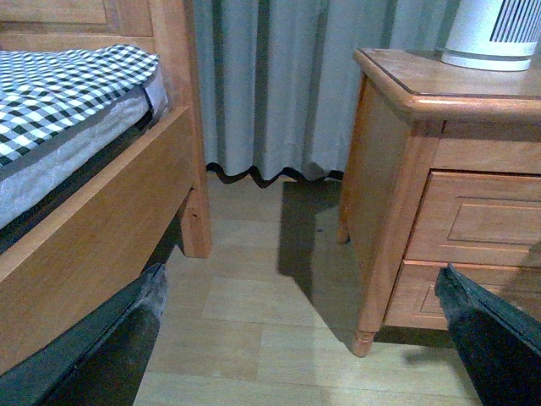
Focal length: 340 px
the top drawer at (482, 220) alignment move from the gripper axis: Right by 26.9 cm, down by 16.4 cm.
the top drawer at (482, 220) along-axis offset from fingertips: 29.3 cm.
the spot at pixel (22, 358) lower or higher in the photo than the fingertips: Lower.
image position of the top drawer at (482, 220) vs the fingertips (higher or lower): Higher.
